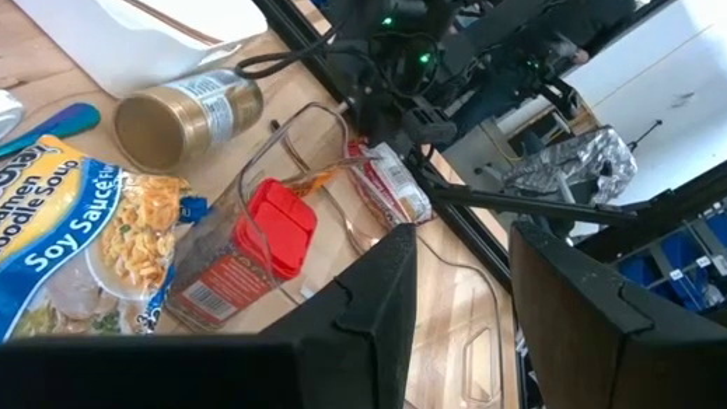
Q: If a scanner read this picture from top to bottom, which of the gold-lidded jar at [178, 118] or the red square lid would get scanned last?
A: the red square lid
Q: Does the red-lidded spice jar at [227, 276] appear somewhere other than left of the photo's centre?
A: no
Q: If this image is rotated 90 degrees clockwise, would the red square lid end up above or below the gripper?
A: above
